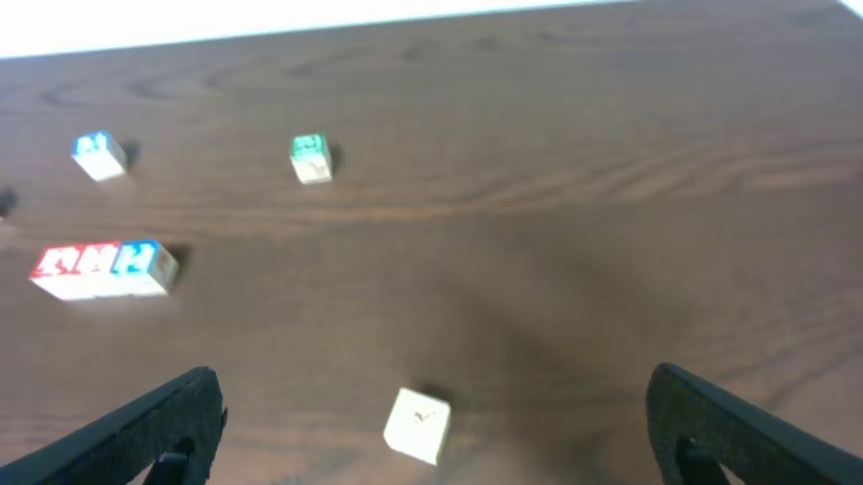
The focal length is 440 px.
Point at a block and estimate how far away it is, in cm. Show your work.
Pixel: (418, 425)
Edge pixels: (407, 455), (428, 397)
Apparent size = sqrt((428 - 407)**2 + (455 - 397)**2) = 62 px
True size ~ 3.4 cm
Depth = focal length * true size / apparent size = 440 * 3.4 / 62 = 24.1 cm
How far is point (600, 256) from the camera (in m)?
0.34
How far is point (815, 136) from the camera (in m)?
0.41
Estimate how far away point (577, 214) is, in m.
0.37
